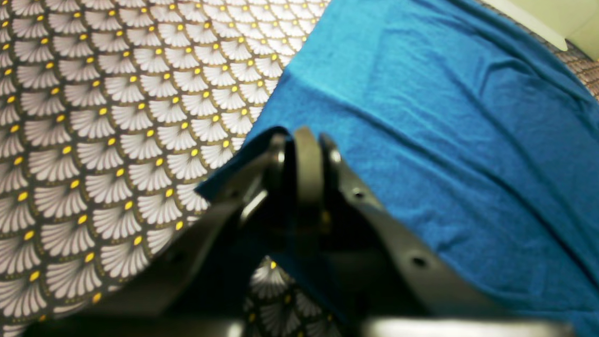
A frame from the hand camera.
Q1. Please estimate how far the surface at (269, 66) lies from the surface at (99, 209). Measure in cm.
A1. 20.7 centimetres

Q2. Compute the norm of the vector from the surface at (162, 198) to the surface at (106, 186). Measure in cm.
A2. 4.0 centimetres

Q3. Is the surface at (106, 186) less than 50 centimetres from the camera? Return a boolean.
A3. true

